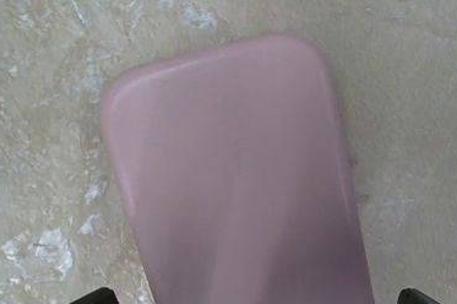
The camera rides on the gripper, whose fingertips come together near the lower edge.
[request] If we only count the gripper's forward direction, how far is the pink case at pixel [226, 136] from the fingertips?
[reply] 0.029 m
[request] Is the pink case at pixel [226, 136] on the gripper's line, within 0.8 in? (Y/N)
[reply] N
